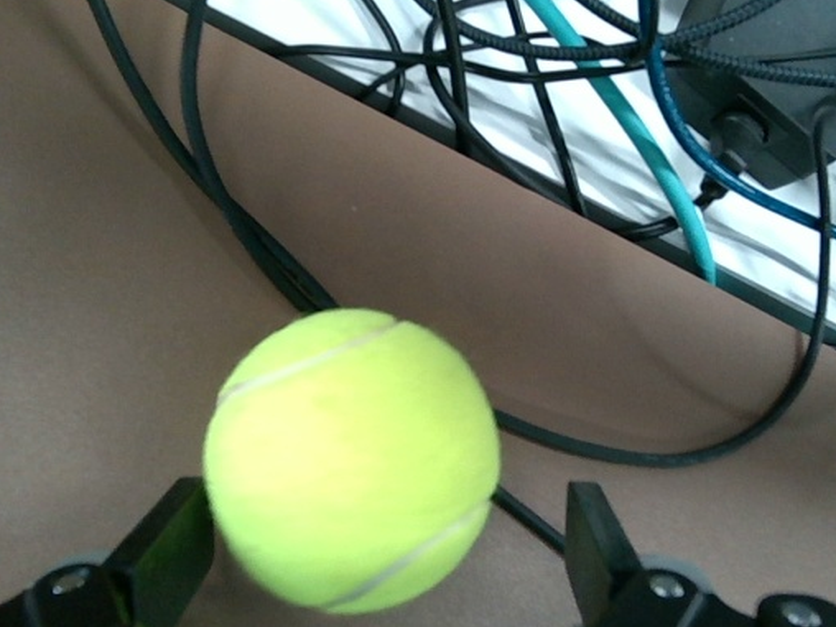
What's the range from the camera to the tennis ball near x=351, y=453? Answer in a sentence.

The image puts the tennis ball near x=351, y=453 at a depth of 5.0 in.

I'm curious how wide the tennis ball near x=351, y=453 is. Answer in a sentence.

The true width of the tennis ball near x=351, y=453 is 2.5 in.

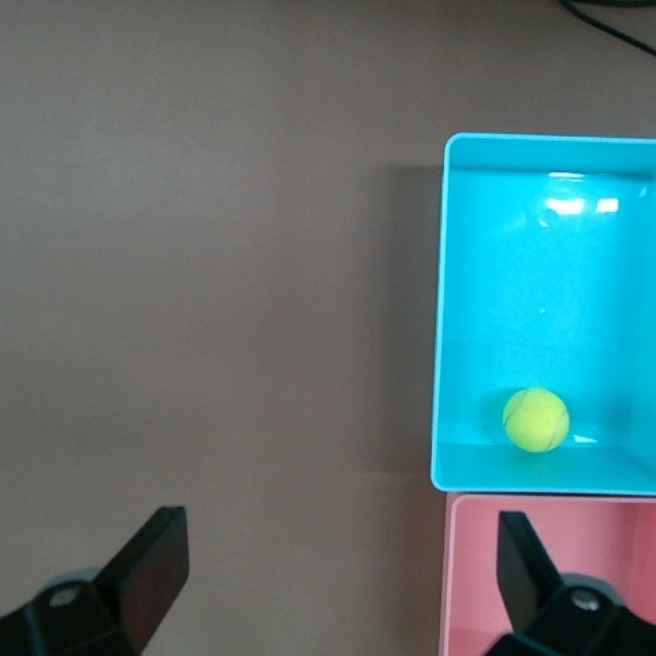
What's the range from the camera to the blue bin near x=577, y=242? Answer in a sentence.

The image puts the blue bin near x=577, y=242 at a depth of 22.0 in.

